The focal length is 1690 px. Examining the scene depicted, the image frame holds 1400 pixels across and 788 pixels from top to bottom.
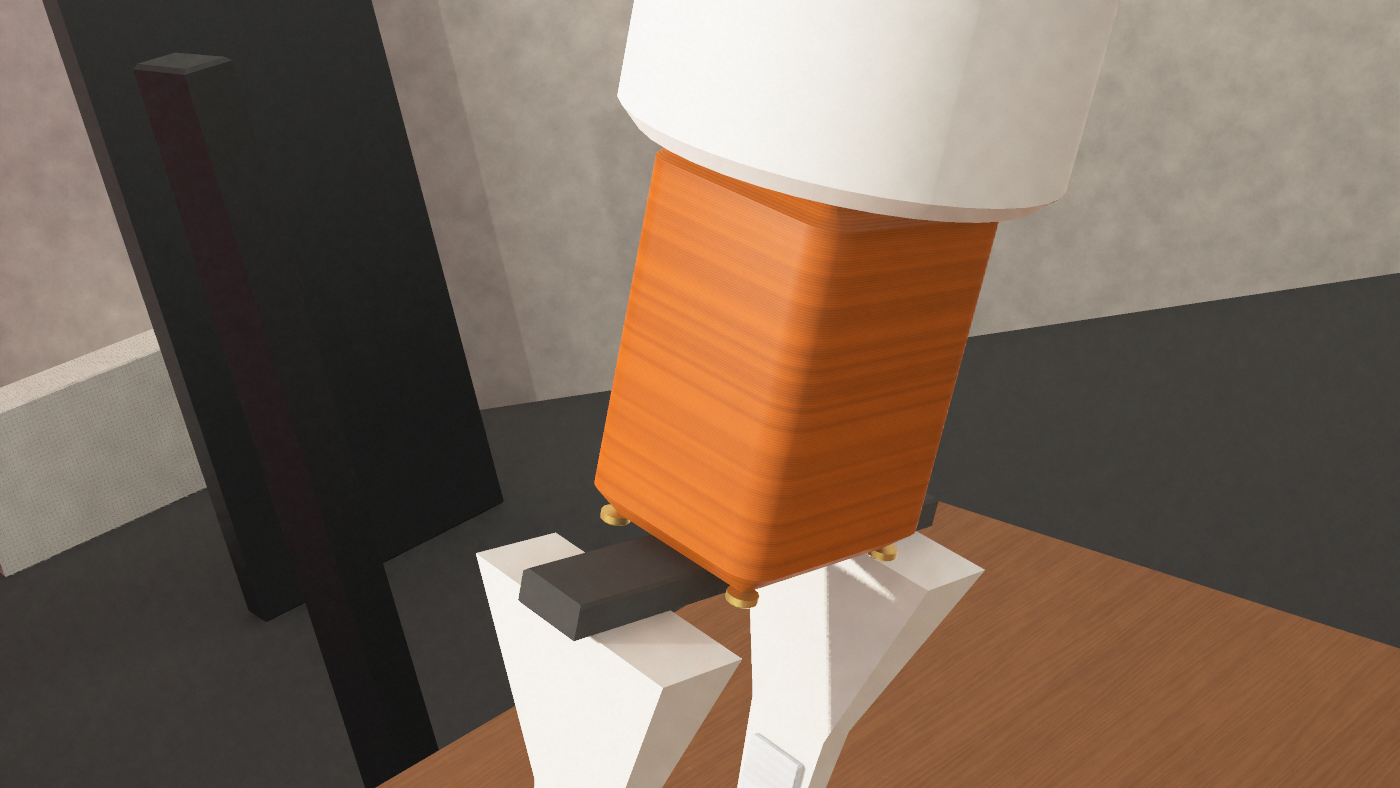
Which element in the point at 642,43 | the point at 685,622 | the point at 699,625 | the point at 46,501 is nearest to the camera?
the point at 642,43

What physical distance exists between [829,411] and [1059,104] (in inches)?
2.09

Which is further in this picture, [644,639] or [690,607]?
[690,607]

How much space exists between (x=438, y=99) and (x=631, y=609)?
3160 mm

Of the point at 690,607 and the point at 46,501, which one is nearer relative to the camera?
the point at 690,607

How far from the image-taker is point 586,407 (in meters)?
3.469

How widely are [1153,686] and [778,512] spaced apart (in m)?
0.615

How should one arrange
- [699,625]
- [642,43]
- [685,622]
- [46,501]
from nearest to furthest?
[642,43] → [685,622] → [699,625] → [46,501]

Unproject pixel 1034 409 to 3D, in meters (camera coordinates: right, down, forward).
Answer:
(0.603, 0.028, 3.051)

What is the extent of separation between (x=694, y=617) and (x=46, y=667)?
2230 mm

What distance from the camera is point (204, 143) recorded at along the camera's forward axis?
4.779 feet

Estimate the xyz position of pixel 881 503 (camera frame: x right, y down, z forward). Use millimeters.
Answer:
(28, 17, 262)

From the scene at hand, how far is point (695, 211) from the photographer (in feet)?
0.797

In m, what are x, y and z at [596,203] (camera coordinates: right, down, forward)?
(-0.206, -0.379, 3.370)

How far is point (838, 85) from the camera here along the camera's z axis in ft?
0.703

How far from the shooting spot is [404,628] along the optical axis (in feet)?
9.015

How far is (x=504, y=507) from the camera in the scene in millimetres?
3100

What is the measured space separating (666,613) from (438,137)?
3173 millimetres

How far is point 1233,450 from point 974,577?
2.608 m

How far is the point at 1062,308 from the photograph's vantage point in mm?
3384

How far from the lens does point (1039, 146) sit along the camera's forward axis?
0.741 feet

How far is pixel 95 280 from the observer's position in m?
3.518

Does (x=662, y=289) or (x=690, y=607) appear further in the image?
(x=690, y=607)
